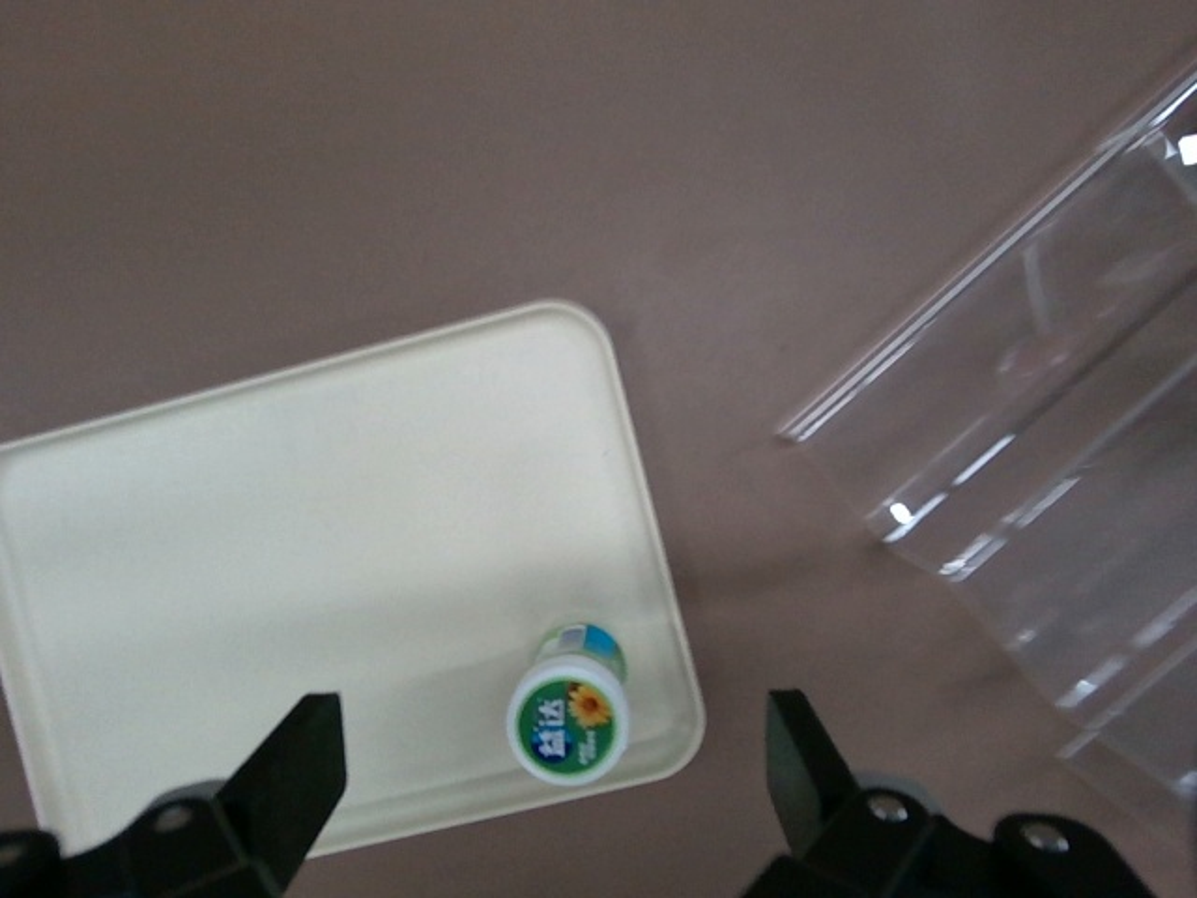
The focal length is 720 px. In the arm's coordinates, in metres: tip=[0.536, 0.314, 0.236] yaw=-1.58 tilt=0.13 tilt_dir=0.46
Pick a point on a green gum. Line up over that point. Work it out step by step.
Green gum: pixel (571, 723)
Where the gripper would land: (618, 540)
Gap right in the picture: about -0.018 m
Gap up in the picture: about -0.070 m
Picture right, in the arm's axes = (cos(yaw), sin(yaw)) = (cos(-1.58), sin(-1.58)) = (-0.009, -1.000)
Picture up, in the arm's axes = (-sin(yaw), cos(yaw)) = (1.000, -0.009)
Move = gap right * picture right + gap up * picture up = -0.018 * (-0.009, -1.000) + (-0.070) * (1.000, -0.009) = (-0.070, 0.019) m
New position = tip + move = (0.536, 0.314) + (-0.070, 0.019) = (0.466, 0.333) m
Length of the move = sqrt((-0.070)^2 + 0.019^2) = 0.073 m
Lined up already (within 0.02 m)? 0.073 >= 0.02, so no
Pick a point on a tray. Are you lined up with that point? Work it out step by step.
Tray: pixel (281, 562)
Where the gripper would land: (618, 540)
Gap right in the picture: about -0.191 m
Gap up in the picture: about -0.010 m
Picture right, in the arm's axes = (cos(yaw), sin(yaw)) = (cos(-1.58), sin(-1.58)) = (-0.009, -1.000)
Picture up, in the arm's axes = (-sin(yaw), cos(yaw)) = (1.000, -0.009)
Move = gap right * picture right + gap up * picture up = -0.191 * (-0.009, -1.000) + (-0.010) * (1.000, -0.009) = (-0.008, 0.191) m
New position = tip + move = (0.536, 0.314) + (-0.008, 0.191) = (0.528, 0.505) m
Length of the move = sqrt((-0.008)^2 + 0.191^2) = 0.191 m
Lined up (within 0.02 m)? 0.191 >= 0.02, so no
